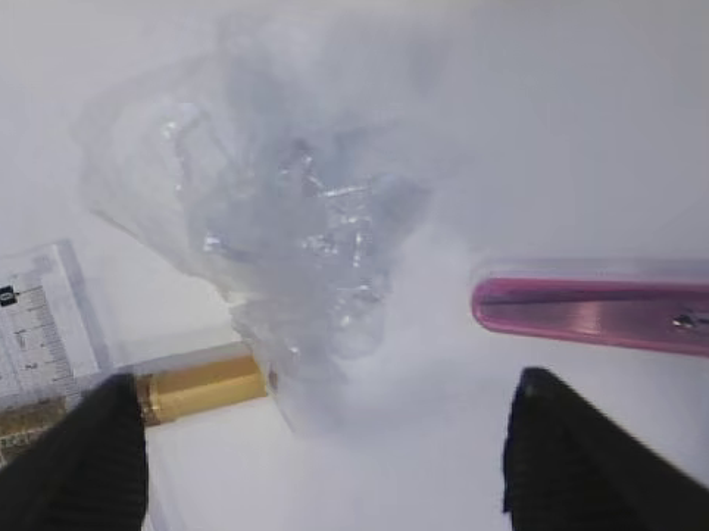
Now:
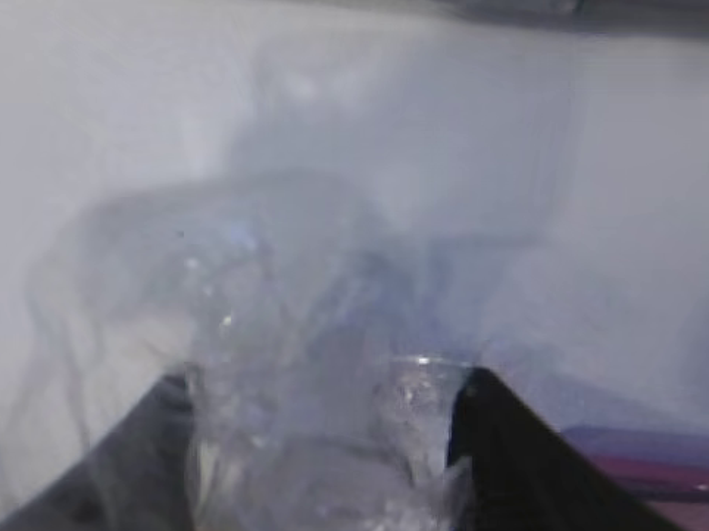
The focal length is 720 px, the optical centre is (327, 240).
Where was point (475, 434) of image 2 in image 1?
on the gripper
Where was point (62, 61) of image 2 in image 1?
[120, 37]
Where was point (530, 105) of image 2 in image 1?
[425, 35]
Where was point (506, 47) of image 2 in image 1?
out of view
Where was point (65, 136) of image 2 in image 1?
[125, 86]
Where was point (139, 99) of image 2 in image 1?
[171, 57]
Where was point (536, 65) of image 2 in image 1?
[426, 8]
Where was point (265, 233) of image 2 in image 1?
[259, 140]
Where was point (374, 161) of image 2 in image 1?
[327, 83]
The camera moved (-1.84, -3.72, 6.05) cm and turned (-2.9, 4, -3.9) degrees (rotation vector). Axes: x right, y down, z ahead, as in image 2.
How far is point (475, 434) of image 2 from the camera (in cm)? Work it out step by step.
In image 1: it moves with the camera, so can't triangulate
Estimated depth ≈ 10.1 cm
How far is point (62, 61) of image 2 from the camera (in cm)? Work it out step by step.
In image 1: (120, 37)
Lens distortion: small
With the camera's turn undone = (120, 37) rotated by (2.9, -4, 3.9) degrees = (77, -24)
Shift in y = -24 − 61 = -85 px
Pixels from centre = -24 − 240 = -264 px
Depth = (focal length × move down − pixels from centre × move ahead) ÷ shift = (720 × (-3.72) − (-264) × 6.05) ÷ (-85) = (-2678.4 − (-1597.2)) ÷ (-85) = -1081.2 ÷ (-85) = 12.7 cm
